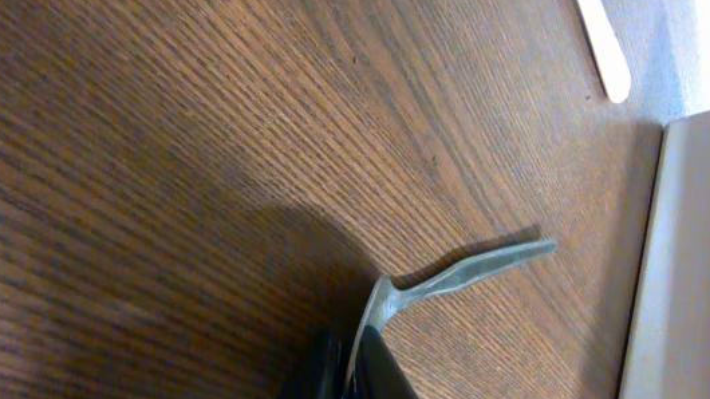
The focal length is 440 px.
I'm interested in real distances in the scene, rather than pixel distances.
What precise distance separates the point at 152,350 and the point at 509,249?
0.128 m

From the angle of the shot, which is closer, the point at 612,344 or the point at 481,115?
the point at 481,115

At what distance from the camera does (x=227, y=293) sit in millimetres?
82

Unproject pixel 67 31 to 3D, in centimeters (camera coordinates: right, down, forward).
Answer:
(-4.2, -2.5, 6.3)

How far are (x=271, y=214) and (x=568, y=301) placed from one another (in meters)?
0.176

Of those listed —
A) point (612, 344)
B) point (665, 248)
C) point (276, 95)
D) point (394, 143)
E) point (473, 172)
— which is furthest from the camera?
point (665, 248)

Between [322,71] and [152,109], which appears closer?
[152,109]

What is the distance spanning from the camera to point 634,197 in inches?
11.39

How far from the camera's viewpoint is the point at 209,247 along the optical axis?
0.080 m

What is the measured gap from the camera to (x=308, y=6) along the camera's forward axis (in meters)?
0.094

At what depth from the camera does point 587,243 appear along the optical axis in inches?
8.89

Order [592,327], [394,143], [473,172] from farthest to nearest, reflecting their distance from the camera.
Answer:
[592,327] → [473,172] → [394,143]

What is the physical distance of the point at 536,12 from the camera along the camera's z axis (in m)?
0.176

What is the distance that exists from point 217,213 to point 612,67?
0.770 feet

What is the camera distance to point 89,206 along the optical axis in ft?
0.215

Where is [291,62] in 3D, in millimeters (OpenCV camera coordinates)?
(-13, -29, 91)

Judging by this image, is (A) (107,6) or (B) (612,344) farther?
(B) (612,344)

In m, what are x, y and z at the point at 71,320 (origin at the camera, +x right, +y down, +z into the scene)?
(-0.043, 0.018, 0.064)

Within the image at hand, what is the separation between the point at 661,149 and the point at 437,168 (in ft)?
0.990

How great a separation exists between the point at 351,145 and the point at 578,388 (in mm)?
196

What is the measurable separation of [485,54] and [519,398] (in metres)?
0.133

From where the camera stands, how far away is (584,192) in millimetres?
221

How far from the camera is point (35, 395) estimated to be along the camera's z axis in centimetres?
6.1
